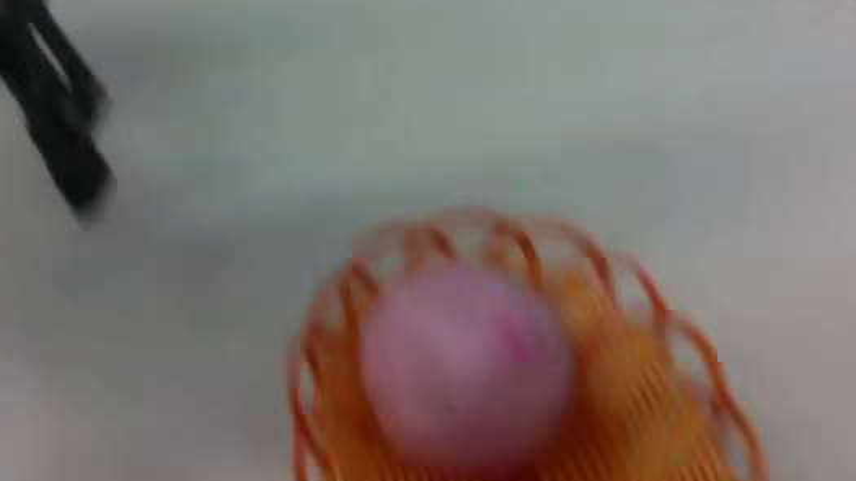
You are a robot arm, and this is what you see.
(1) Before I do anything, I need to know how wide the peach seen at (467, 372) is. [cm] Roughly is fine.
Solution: 6 cm
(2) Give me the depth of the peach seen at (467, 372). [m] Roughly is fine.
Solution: 0.27 m
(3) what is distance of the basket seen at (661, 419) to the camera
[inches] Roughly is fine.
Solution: 12 in
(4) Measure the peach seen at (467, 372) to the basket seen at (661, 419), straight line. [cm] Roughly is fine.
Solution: 7 cm
